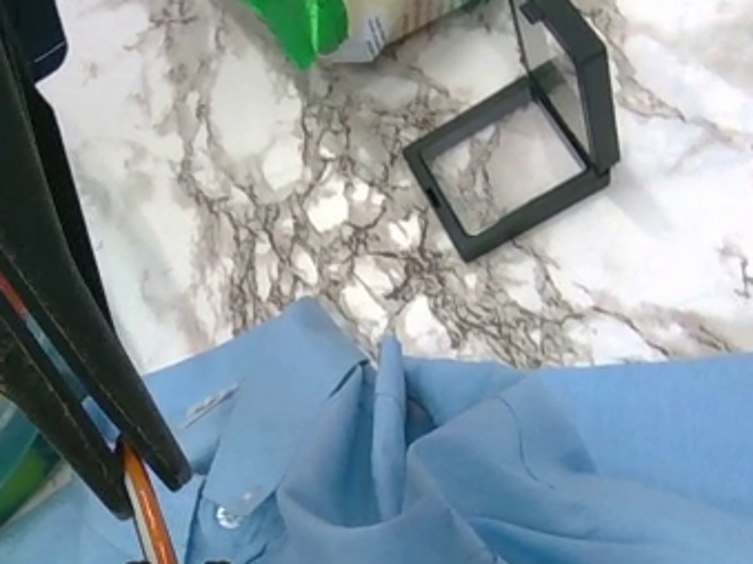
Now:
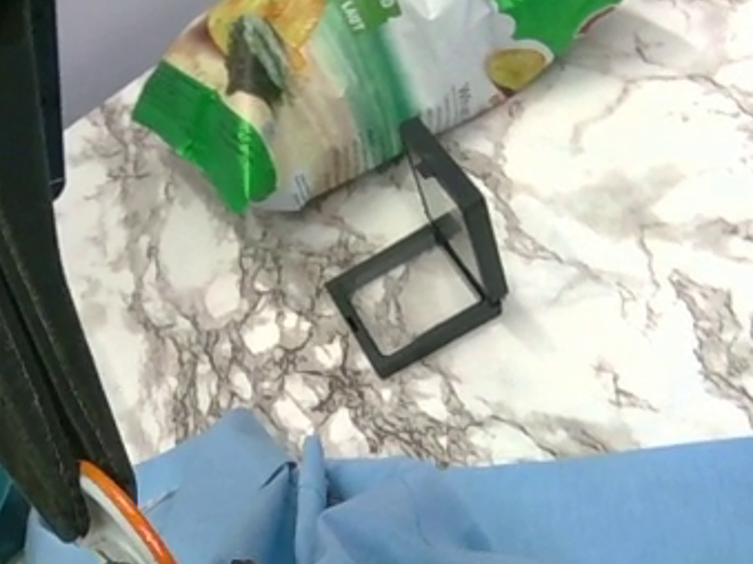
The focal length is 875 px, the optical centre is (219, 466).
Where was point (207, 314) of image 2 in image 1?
[266, 185]
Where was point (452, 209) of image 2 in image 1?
[555, 57]
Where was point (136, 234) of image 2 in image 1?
[184, 90]
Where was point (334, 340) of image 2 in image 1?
[411, 216]
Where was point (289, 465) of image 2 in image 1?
[362, 364]
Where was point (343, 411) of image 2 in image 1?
[420, 300]
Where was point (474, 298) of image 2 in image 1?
[577, 166]
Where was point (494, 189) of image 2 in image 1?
[605, 31]
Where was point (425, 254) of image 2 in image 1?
[519, 112]
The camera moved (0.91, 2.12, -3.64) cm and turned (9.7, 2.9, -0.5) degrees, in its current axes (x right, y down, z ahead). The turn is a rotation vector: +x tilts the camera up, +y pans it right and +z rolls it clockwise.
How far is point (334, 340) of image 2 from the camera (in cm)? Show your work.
In image 1: (411, 216)
Lens distortion: small
With the camera's turn undone = (411, 216) rotated by (-9.7, -2.9, 0.5) degrees = (361, 373)
Disparity in y = 373 - 340 = 33 px
Pixels from centre = 373 - 466 = -93 px
Depth = (focal length × move down - pixels from centre × move ahead) / disparity = (875 × 2.12 - (-93) × (-3.64)) / 33 = (1855 - 338.52) / 33 = 1516.48 / 33 = 46.0 cm
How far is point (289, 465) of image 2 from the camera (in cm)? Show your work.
In image 1: (362, 364)
Lens distortion: small
With the camera's turn undone = (362, 364) rotated by (-9.7, -2.9, 0.5) degrees = (316, 514)
Disparity in y = 514 - 465 = 49 px
Pixels from centre = 514 - 466 = 48 px
Depth = (focal length × move down - pixels from centre × move ahead) / disparity = (875 × 2.12 - 48 × (-3.64)) / 49 = (1855 - (-174.72)) / 49 = 2029.72 / 49 = 41.4 cm
